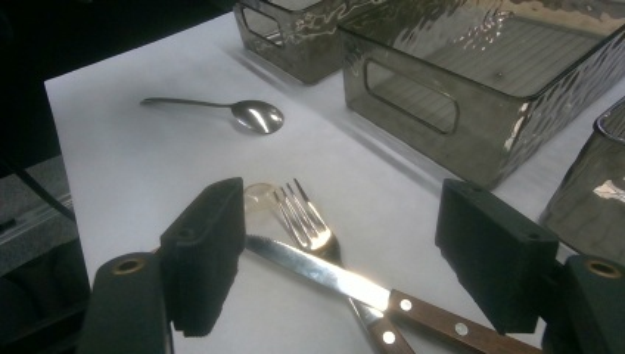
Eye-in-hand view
What distance separates pixel (x=411, y=148) from the camera (mm)? Just the number. Answer: 255
How much distance separates the camera from pixel (x=288, y=192) (mm)? Just the number. Answer: 243
Give the depth of pixel (x=335, y=294) relative to the camera. I need it in mm. Just the number. Answer: 186
Pixel (x=566, y=180) — depth (mm)? Just the number. Answer: 168
I need the actual distance from pixel (x=288, y=192) to pixel (x=566, y=180), not the on-screen one. I need it in mm. Just the number. Answer: 170
Which sits closer to the camera, pixel (x=86, y=238) or pixel (x=515, y=229), in this frame? Answer: pixel (x=515, y=229)
How far does the camera sit from pixel (x=78, y=160) (mm)? Just the number. Answer: 308
How far does pixel (x=335, y=294) sit from pixel (x=86, y=238) (mm)? Just the number. Answer: 194
